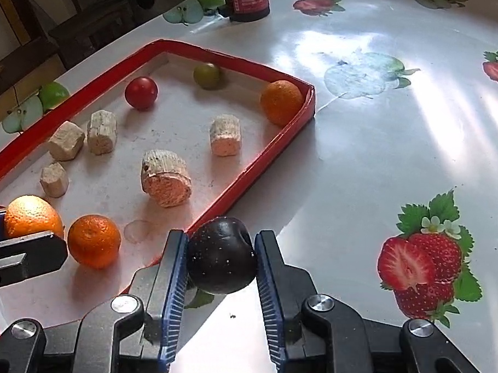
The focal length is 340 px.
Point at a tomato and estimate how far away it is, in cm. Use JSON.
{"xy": [142, 91], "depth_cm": 30.9}
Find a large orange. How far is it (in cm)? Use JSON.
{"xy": [281, 101], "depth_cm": 25.6}
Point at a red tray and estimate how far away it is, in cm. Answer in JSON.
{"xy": [41, 130], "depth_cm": 30.3}
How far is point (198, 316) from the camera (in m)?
0.18
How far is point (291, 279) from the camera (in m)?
0.09
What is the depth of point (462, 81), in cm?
26.7
